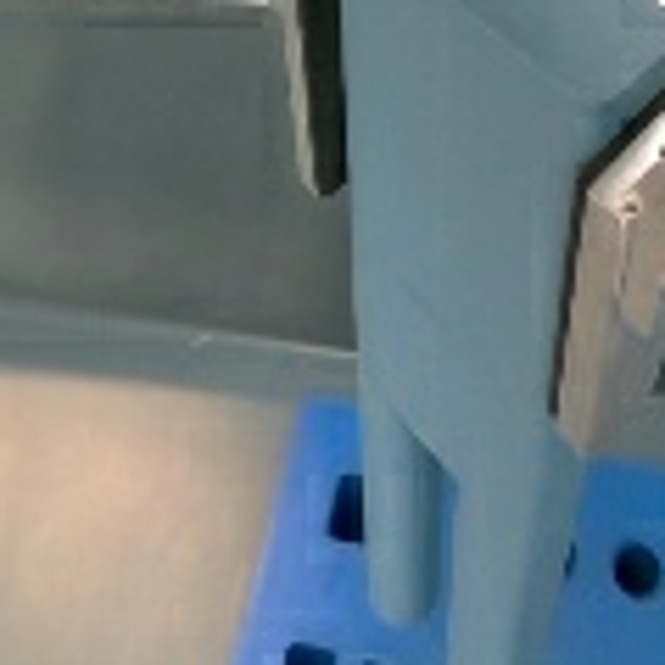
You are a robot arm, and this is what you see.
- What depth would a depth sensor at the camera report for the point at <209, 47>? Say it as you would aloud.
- four hundred forty-five millimetres
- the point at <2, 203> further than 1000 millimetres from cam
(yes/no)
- no
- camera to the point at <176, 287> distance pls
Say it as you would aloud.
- five hundred twenty-eight millimetres
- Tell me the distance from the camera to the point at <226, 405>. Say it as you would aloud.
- five hundred twelve millimetres
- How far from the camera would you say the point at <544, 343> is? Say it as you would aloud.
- one hundred twenty-nine millimetres
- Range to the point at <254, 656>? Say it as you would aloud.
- three hundred eighty millimetres
